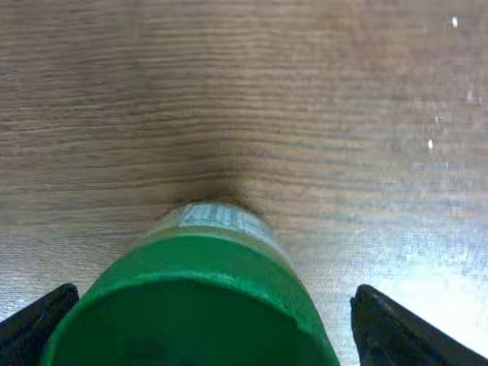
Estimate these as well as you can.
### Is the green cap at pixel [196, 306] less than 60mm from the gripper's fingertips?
Yes

